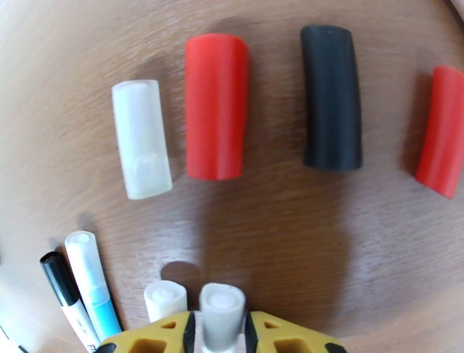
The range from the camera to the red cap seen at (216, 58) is 5.5 centimeters.
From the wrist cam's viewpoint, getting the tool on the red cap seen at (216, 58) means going up.
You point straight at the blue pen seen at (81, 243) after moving 6.6 centimeters to the left and 2.3 centimeters up.
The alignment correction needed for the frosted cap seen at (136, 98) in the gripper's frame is 2.9 centimeters to the left and 8.0 centimeters up.
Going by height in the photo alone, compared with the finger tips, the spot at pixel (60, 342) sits lower.
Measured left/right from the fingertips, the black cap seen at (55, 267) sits 9.8 centimeters to the left.
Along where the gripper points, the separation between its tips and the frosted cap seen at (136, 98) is 1.4 centimeters.
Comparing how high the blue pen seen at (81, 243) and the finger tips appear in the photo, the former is higher.
